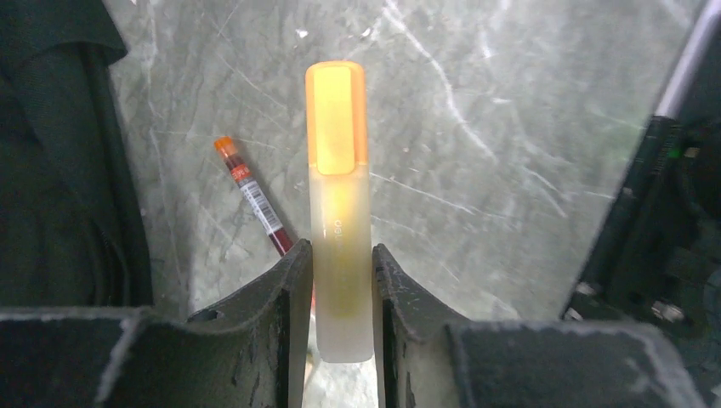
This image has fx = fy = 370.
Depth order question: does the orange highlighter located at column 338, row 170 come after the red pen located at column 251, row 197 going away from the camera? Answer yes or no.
no
